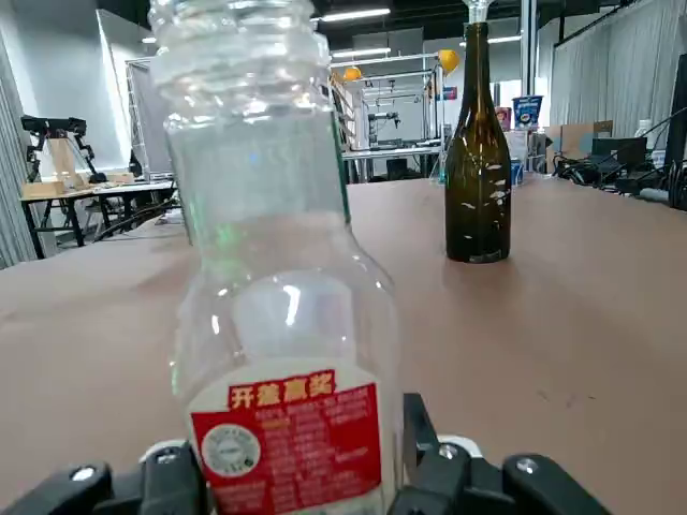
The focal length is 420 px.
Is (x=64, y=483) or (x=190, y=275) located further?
(x=190, y=275)

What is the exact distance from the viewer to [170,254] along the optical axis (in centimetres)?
74.2

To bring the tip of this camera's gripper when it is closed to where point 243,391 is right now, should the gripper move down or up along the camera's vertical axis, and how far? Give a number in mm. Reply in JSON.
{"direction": "up", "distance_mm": 27}

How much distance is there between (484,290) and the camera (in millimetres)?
456

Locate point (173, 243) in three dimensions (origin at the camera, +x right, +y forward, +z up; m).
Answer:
(-0.351, 0.849, 0.033)

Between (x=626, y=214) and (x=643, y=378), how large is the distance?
0.603 m

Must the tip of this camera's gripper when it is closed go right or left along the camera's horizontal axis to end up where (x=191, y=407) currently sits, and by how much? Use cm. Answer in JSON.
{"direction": "left", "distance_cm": 2.5}

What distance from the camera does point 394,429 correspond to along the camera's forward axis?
4.03 inches

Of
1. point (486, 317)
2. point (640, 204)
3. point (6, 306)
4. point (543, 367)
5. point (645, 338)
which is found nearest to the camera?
point (543, 367)

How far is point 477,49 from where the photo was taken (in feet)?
1.642

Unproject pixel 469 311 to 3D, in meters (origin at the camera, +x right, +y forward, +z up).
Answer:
(0.121, 0.403, -0.051)

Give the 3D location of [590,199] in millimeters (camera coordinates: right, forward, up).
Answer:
(569, 955, 140)

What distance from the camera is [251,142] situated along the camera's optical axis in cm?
8.6

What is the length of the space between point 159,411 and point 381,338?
24.8 cm

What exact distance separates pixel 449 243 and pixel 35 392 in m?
0.475

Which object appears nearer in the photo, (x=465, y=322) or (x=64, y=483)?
(x=64, y=483)

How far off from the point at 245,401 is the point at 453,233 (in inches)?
19.89

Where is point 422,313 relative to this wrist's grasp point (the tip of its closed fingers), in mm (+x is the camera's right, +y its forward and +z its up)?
(85, 253, 1)

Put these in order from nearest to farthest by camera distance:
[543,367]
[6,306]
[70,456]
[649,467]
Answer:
[649,467] → [70,456] → [543,367] → [6,306]

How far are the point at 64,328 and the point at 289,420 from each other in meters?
0.456

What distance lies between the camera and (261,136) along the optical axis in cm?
8.6

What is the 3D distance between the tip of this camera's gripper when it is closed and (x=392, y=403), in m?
0.063

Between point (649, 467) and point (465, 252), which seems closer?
point (649, 467)

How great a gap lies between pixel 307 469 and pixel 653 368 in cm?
29.7

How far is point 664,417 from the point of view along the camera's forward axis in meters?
0.239

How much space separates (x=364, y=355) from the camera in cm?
9.2

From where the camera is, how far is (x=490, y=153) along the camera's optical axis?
51.9 centimetres
